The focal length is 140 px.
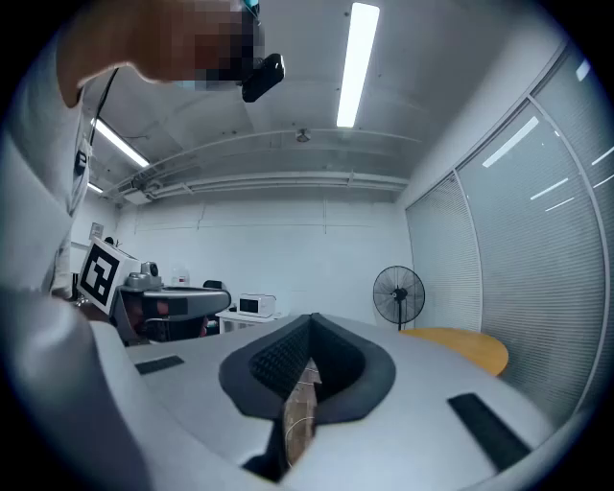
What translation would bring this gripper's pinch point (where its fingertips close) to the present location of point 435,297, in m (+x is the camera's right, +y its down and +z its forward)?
(1.674, 0.659, 1.394)

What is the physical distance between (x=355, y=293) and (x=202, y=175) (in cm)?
404.5

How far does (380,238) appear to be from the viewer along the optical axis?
245.3 cm

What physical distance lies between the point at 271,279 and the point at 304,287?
0.565 metres

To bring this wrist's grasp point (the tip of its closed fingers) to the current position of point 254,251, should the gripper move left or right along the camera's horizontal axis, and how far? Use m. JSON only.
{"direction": "left", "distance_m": 0.950}

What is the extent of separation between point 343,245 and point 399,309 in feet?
4.389

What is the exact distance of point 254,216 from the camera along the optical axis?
104.17 inches

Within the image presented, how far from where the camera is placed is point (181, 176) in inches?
107.23

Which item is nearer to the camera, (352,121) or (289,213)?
(352,121)

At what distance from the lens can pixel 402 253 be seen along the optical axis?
2.339 metres

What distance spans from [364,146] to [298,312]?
309.6 centimetres

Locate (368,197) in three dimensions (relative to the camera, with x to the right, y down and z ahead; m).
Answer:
(1.179, -0.919, 2.662)

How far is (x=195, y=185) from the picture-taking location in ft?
7.634

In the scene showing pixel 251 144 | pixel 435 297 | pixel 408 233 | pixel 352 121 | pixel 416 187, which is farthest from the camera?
pixel 251 144

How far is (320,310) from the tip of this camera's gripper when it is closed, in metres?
2.388

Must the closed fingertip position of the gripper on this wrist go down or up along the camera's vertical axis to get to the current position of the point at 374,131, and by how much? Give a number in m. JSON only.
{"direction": "up", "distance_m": 1.528}

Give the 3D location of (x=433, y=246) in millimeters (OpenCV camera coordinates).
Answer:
(1671, 41, 1608)

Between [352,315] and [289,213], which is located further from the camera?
[289,213]

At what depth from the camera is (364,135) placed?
2207mm

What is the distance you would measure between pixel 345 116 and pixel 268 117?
167.8 centimetres

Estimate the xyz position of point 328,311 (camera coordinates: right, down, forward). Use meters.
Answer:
(0.325, 1.100, 2.242)

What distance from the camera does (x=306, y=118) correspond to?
215.4 cm

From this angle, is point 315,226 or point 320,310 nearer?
point 320,310

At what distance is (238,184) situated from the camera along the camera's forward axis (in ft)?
7.520

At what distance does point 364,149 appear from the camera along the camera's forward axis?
2208mm

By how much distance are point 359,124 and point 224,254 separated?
3.361 metres

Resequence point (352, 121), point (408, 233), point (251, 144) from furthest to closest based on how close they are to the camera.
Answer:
point (251, 144) → point (408, 233) → point (352, 121)
